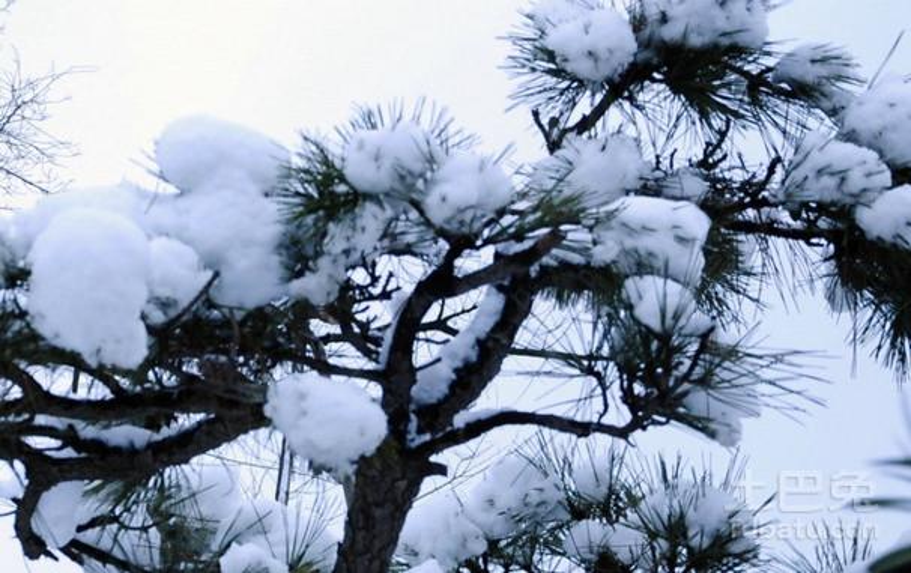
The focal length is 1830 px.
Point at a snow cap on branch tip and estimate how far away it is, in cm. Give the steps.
Position in the image: (217, 155)
Endpoints: (155, 148), (287, 161)
Size in the image = sqrt((287 - 155)^2 + (161 - 148)^2) = 133 px
Physical size ≈ 21.1 cm
Depth = focal length * physical size / size in the image = 1830 * 21.1 / 133 = 290.3 cm
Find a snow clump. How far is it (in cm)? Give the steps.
Position in the image: (326, 420)
Endpoints: (269, 394), (379, 444)
Size in the image = sqrt((379 - 269)^2 + (444 - 394)^2) = 121 px
Physical size ≈ 17.1 cm
Depth = focal length * physical size / size in the image = 1830 * 17.1 / 121 = 258.6 cm
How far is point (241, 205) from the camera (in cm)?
283.5
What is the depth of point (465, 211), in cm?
276.6
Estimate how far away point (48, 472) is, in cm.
304.2
